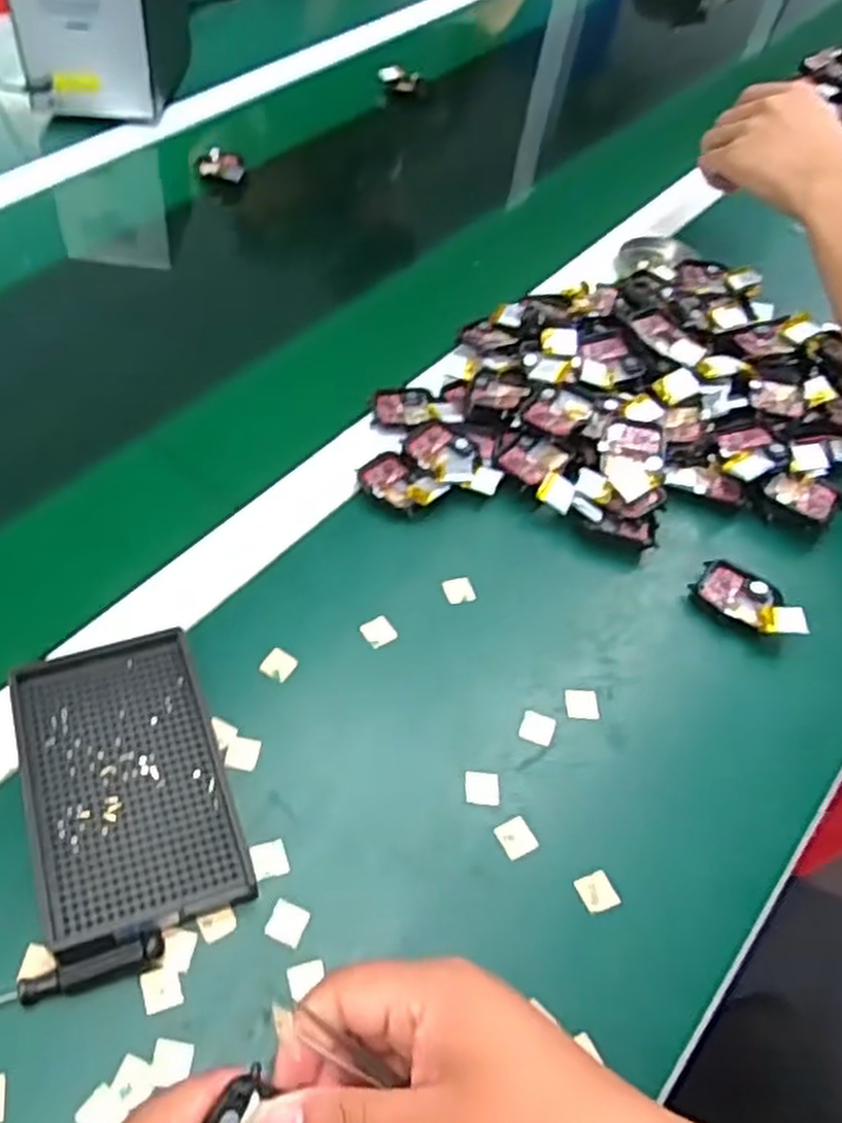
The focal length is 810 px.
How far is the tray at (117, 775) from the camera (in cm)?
38.6
